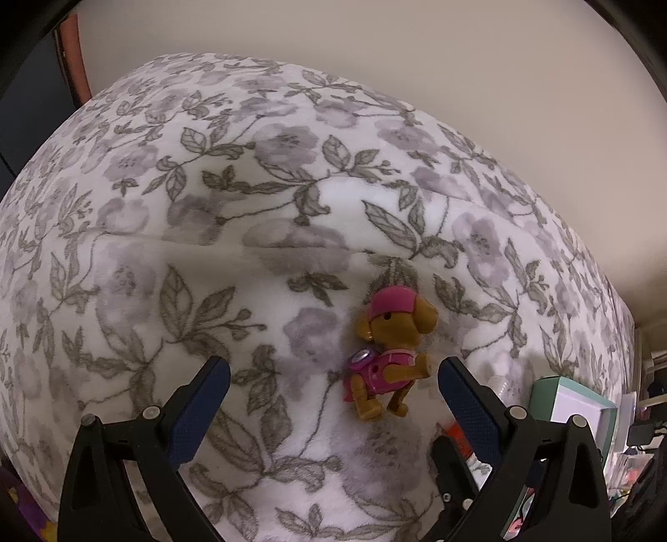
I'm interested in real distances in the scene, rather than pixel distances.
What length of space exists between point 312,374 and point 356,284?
0.066 meters

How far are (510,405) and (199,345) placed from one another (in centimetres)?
24.2

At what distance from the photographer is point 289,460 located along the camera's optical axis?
12.7cm

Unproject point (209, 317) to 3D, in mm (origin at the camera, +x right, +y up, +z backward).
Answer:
(-78, -20, -148)

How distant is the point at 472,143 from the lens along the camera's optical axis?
274 millimetres

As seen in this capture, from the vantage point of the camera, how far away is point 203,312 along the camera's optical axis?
5.85 inches

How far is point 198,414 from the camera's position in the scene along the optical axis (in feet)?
0.244

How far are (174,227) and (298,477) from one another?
0.638ft

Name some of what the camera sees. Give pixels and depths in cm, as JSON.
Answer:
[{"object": "toy dog", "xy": [387, 355], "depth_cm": 13.1}]

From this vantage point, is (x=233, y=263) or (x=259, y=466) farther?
(x=233, y=263)

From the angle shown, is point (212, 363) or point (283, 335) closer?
point (212, 363)

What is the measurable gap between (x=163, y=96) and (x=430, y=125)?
0.372m

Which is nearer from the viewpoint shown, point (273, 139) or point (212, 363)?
point (212, 363)

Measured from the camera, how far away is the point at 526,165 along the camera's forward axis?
26.0cm

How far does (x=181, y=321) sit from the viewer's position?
0.471ft

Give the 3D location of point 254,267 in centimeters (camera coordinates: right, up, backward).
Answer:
(-5.2, 1.3, -16.4)

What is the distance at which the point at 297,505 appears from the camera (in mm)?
116

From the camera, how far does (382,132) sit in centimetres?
24.1
